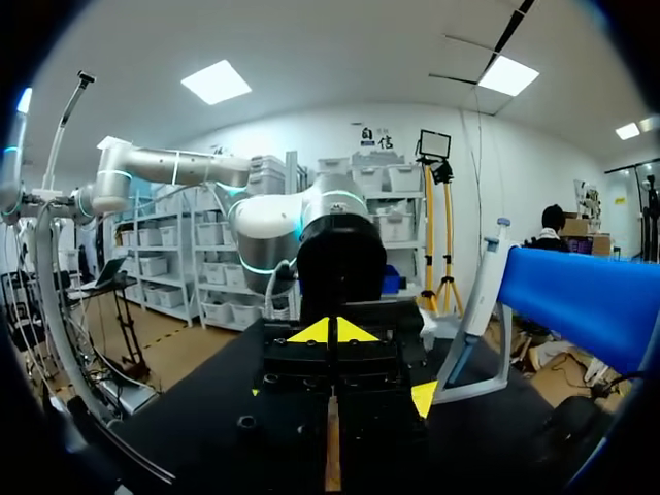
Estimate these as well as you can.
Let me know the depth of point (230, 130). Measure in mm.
2501 mm
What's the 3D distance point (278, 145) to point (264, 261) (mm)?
2472 mm
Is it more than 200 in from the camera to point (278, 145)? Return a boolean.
false
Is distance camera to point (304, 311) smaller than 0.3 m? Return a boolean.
true
